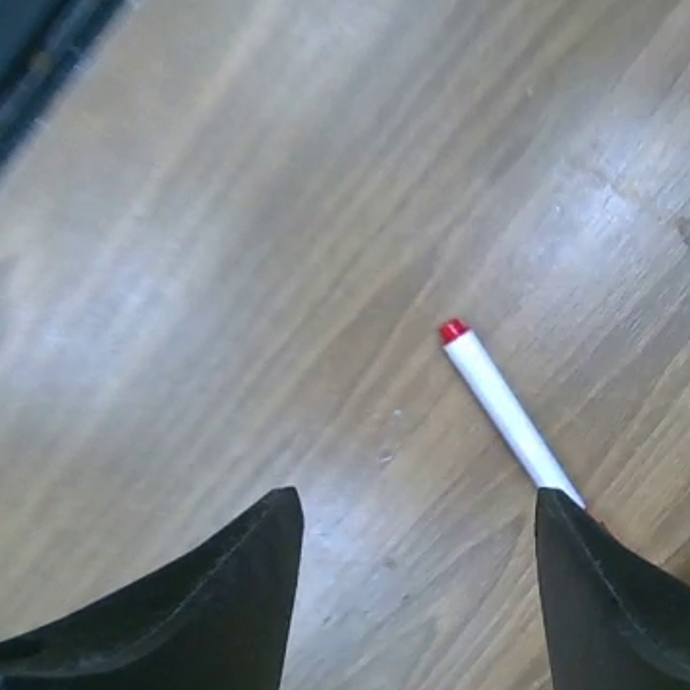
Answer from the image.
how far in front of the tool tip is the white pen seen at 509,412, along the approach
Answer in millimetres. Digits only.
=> 68
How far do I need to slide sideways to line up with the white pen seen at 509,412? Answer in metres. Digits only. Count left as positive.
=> -0.026
